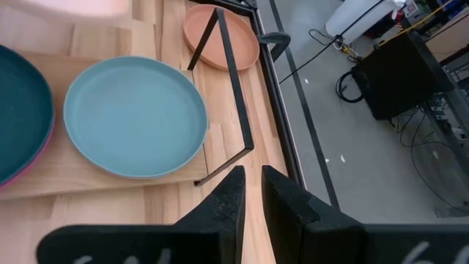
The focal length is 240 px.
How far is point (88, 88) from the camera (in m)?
0.317
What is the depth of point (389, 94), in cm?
215.2
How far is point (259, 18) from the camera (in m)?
0.643
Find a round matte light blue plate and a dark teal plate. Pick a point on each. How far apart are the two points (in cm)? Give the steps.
Round matte light blue plate: pixel (135, 118), depth ≈ 33.6 cm
Dark teal plate: pixel (26, 102), depth ≈ 27.4 cm
Difference in the image plane ≈ 10.4 cm
Depth difference = 33.6 - 27.4 = 6.2 cm
Total distance = √(difference in the image plane² + depth difference²) = √(10.4² + 6.2²) = 12.1 cm
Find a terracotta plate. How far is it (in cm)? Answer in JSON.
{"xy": [243, 39], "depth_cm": 59.3}
